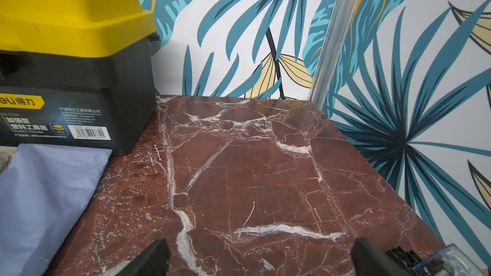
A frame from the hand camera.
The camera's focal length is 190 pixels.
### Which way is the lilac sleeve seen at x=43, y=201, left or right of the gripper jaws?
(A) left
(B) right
(A)

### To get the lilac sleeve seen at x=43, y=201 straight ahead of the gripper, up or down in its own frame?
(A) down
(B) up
(A)

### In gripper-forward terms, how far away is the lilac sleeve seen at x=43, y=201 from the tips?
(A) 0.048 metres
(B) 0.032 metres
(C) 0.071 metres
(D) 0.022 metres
(C)

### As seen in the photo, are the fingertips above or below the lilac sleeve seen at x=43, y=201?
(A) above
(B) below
(B)

